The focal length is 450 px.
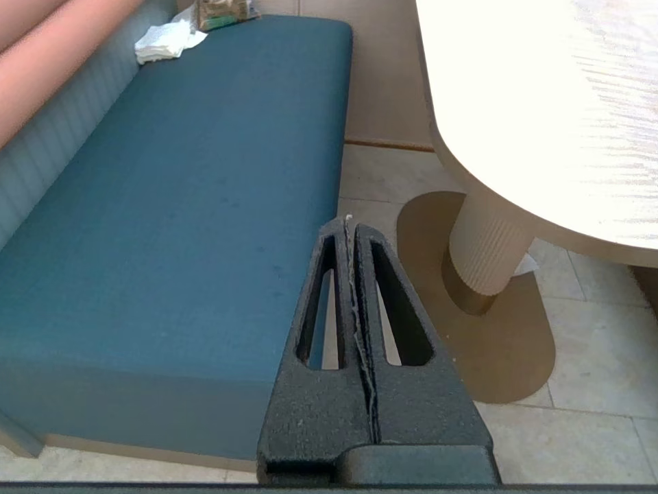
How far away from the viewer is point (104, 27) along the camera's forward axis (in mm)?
753

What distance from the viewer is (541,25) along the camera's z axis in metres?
0.628

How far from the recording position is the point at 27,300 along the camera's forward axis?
58.4cm

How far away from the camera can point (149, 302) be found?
1.979ft

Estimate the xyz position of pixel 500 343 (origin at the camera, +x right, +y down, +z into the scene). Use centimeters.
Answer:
(42.1, 23.9, 111.4)

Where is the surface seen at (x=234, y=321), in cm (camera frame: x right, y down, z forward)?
(-12.8, 10.1, 59.6)

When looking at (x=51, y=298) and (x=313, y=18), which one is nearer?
(x=51, y=298)

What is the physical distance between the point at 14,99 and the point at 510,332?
3.696ft

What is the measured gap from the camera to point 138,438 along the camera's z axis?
748mm

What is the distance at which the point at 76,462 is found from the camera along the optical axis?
86.7cm

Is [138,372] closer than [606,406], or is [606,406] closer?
[138,372]

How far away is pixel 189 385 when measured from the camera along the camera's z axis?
1.836ft

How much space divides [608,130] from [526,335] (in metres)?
0.796

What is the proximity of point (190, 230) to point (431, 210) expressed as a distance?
0.913 metres

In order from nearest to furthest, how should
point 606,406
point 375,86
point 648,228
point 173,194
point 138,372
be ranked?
point 648,228 → point 138,372 → point 173,194 → point 606,406 → point 375,86

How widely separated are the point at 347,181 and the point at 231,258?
89.5 centimetres

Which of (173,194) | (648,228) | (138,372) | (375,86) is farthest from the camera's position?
(375,86)

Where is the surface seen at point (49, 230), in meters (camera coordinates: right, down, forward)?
(-0.445, -0.027, 0.678)

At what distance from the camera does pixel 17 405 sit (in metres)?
0.675

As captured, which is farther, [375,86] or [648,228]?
[375,86]

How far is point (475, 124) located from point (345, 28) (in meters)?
1.004

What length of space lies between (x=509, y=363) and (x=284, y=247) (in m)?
0.694

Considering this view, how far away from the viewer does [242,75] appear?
1.051 m
